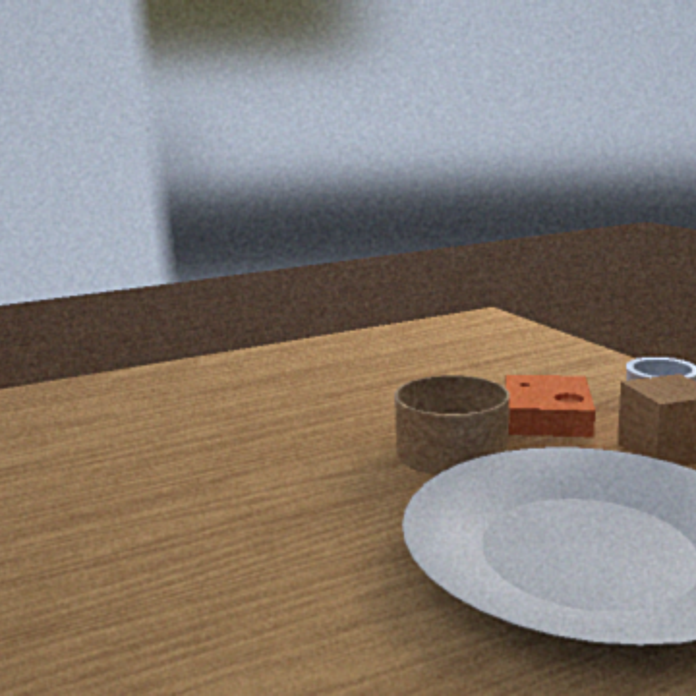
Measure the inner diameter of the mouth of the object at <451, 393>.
about 70 mm
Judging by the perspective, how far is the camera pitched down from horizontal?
about 17°
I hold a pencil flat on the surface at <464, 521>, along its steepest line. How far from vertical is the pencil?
about 68°
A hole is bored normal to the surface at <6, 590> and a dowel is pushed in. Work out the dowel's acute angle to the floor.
about 90°
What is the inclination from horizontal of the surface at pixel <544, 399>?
about 1°
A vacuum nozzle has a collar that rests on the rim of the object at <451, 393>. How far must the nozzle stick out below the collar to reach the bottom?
about 33 mm
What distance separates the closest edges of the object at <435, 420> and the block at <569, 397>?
about 10 mm
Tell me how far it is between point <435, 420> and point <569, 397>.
about 133 mm
